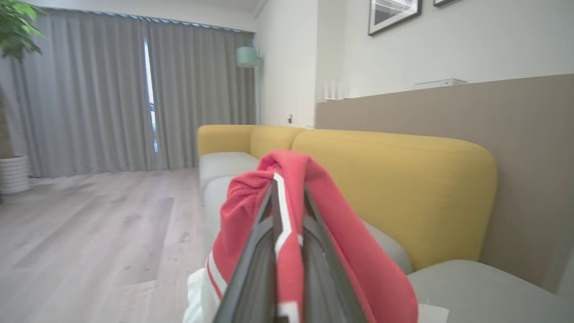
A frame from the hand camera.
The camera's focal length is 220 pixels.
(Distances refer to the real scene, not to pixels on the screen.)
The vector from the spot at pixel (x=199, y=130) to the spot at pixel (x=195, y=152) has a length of 81.4 cm.
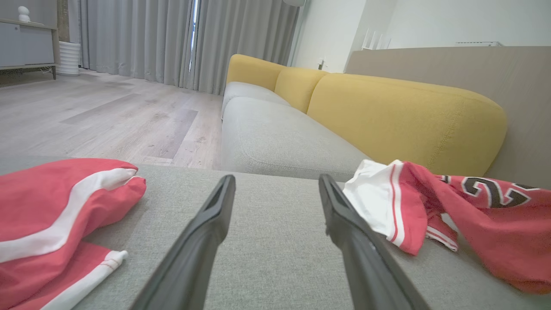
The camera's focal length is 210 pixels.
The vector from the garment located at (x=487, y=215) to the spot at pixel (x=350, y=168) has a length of 40.4 cm.
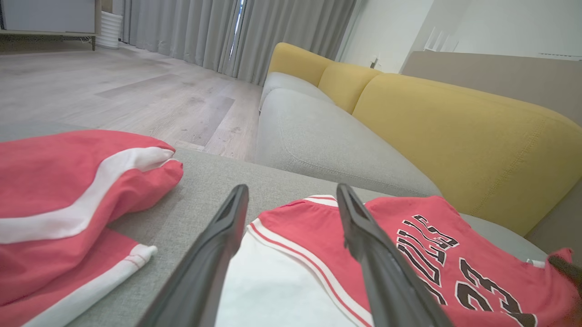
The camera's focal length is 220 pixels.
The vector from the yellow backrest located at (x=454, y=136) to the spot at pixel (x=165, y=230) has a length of 90.5 cm.
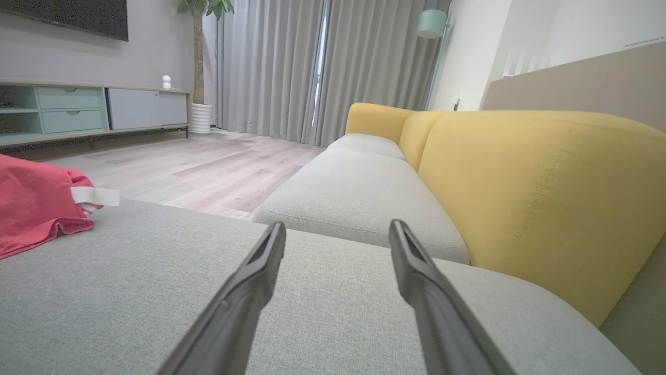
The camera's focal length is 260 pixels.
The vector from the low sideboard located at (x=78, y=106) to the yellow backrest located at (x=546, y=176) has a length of 255.8 cm.
